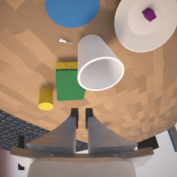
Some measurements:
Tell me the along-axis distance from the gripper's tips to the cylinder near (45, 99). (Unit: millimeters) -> 147 mm
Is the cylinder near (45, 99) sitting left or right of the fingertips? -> left
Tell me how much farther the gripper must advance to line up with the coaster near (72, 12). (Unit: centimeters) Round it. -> 14 cm
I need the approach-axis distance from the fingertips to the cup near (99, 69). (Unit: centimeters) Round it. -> 14 cm
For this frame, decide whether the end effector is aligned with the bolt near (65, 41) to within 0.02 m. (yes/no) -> no
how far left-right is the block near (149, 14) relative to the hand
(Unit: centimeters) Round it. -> right 12 cm
